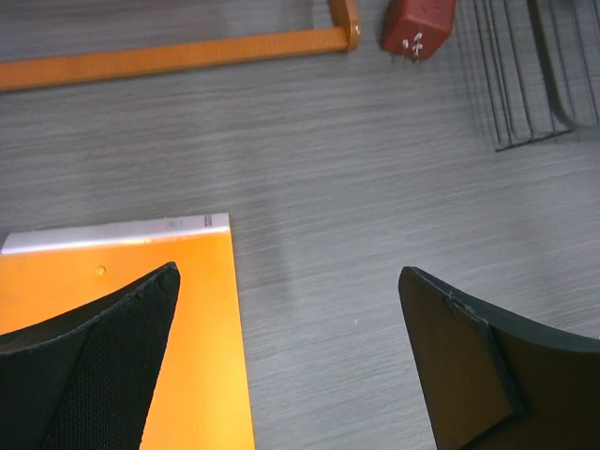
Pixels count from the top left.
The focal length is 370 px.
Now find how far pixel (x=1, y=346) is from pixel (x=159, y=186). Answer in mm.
287

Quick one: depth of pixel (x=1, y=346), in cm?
7

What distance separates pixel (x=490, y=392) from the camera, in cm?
8

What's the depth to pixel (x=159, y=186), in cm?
34

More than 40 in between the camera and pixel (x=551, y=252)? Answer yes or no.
No.

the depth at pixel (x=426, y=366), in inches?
5

